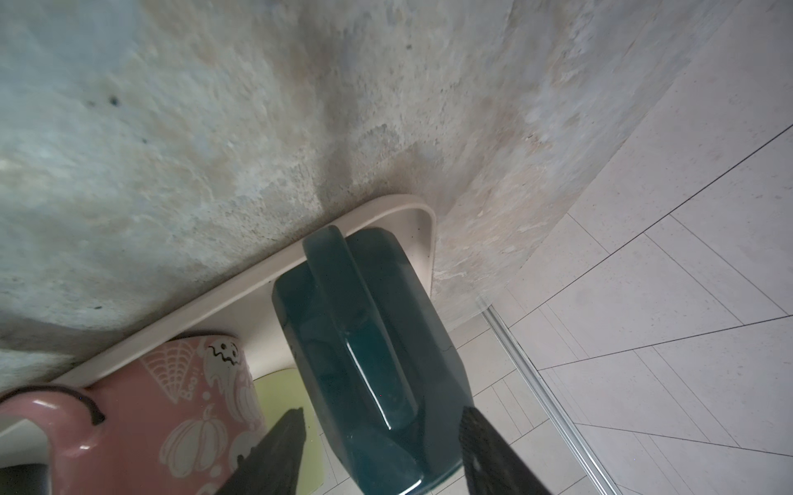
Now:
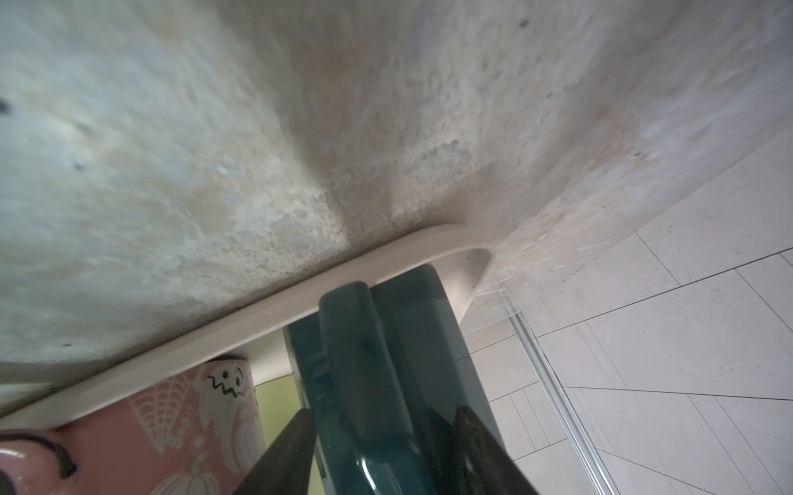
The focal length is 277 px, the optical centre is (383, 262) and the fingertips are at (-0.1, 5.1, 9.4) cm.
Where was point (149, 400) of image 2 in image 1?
[161, 363]
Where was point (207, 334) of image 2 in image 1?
[211, 294]
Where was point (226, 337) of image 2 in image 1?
[228, 292]
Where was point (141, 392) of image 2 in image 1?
[155, 352]
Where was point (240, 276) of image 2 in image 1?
[237, 240]
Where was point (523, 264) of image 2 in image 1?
[473, 243]
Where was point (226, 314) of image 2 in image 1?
[224, 280]
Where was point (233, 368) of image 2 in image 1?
[229, 343]
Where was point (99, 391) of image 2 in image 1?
[121, 351]
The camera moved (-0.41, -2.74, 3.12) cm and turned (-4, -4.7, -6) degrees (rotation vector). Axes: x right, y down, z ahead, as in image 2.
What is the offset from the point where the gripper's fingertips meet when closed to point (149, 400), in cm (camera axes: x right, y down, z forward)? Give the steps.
Same point in image 1: (161, 363)
Lens distortion: small
Corrected for the turn = (161, 363) rotated by (4, 4.7, 6) degrees = (192, 316)
Parallax in y = 316 − 400 = -84 px
Pixels from centre = 316 − 262 = 54 px
Depth = (focal length × move down − pixels from centre × move ahead) / parallax = (277 × (-2.74) − 54 × 3.12) / (-84) = (-758.98 − 168.48) / (-84) = -927.46 / (-84) = 11.0 cm
Right of the camera ≈ -9.3 cm
Down from the camera ≈ 5.1 cm
From the fingertips = (right, down, depth) − fingertips = (-9.3, 5.1, 11.0) − (-0.1, 5.1, 9.4) = (-9.2, 0.0, 1.6) cm
Is that point where the fingertips would close? no
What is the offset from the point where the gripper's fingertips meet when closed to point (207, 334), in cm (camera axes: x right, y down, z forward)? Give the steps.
Same point in image 1: (211, 294)
Lens distortion: small
Corrected for the turn = (211, 294) rotated by (4, 4.7, 6) degrees = (240, 257)
Parallax in y = 257 − 334 = -77 px
Pixels from centre = 257 − 262 = -5 px
Depth = (focal length × move down − pixels from centre × move ahead) / parallax = (277 × (-2.74) − (-5) × 3.12) / (-77) = (-758.98 − (-15.6)) / (-77) = -743.38 / (-77) = 9.7 cm
Right of the camera ≈ -6.1 cm
Down from the camera ≈ 2.3 cm
From the fingertips = (right, down, depth) − fingertips = (-6.1, 2.3, 9.7) − (-0.1, 5.1, 9.4) = (-6.0, -2.8, 0.3) cm
Is that point where the fingertips would close? no
